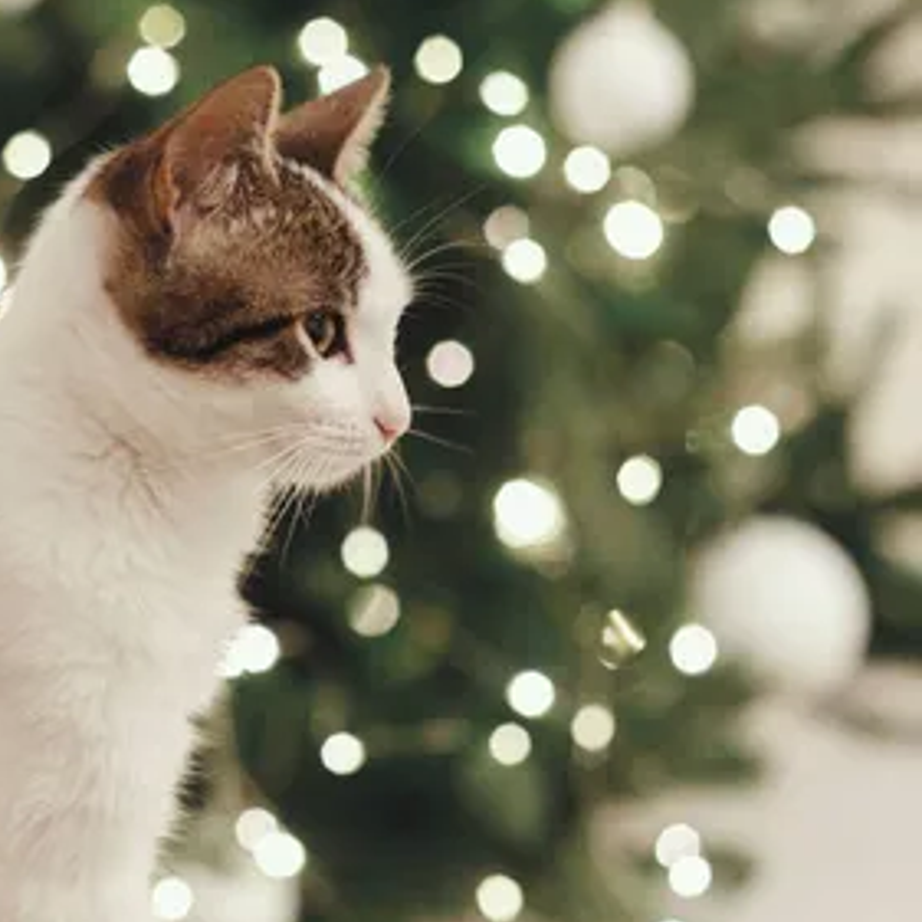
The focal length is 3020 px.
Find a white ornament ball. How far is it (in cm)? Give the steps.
Location: (785, 605)
Edge pixels: (723, 536), (851, 677)
Apparent size = sqrt((851 - 723)**2 + (677 - 536)**2) = 190 px
Actual size ~ 8.0 cm
Depth = focal length * actual size / apparent size = 3020 * 8.0 / 190 = 127.2 cm
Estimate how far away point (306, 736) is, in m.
1.314
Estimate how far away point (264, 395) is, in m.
0.896
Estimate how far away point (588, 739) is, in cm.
130.2
